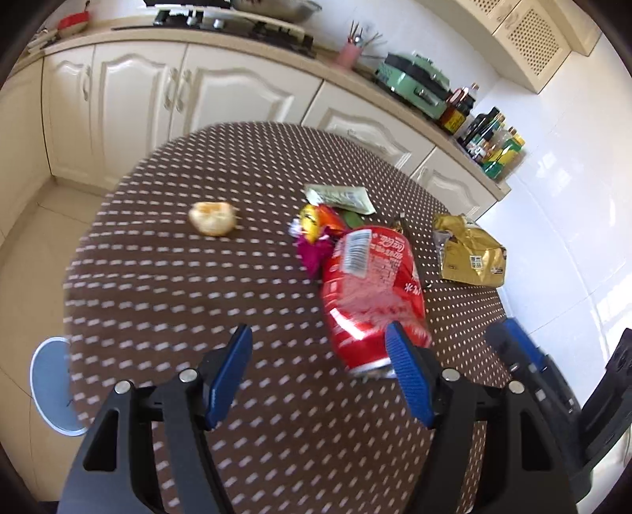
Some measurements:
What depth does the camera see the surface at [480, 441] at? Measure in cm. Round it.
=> 16 cm
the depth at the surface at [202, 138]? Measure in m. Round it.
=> 0.23 m
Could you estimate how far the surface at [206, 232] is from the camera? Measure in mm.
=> 166 mm
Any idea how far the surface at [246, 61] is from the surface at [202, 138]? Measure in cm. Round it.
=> 46 cm
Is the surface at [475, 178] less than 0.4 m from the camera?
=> no
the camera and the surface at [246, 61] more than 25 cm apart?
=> yes
